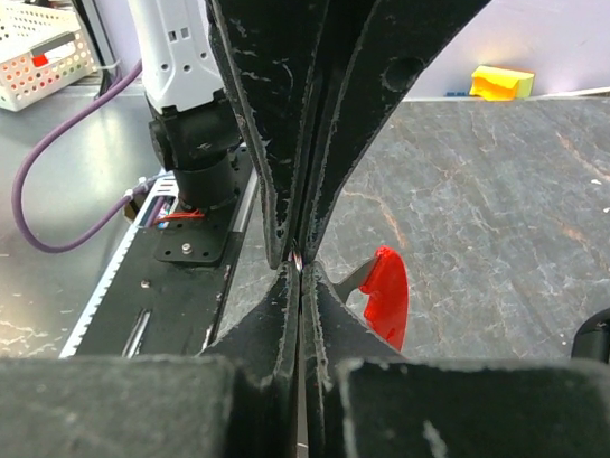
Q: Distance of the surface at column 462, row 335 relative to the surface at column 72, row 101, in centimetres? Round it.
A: Just about 68cm.
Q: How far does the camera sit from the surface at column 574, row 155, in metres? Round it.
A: It's roughly 0.57m from the lens.
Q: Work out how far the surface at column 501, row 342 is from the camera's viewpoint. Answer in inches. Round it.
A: It's roughly 16in from the lens.
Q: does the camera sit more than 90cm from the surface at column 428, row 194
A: No
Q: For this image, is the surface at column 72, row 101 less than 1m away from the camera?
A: Yes
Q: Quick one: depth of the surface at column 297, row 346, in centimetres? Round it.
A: It's 9cm away.
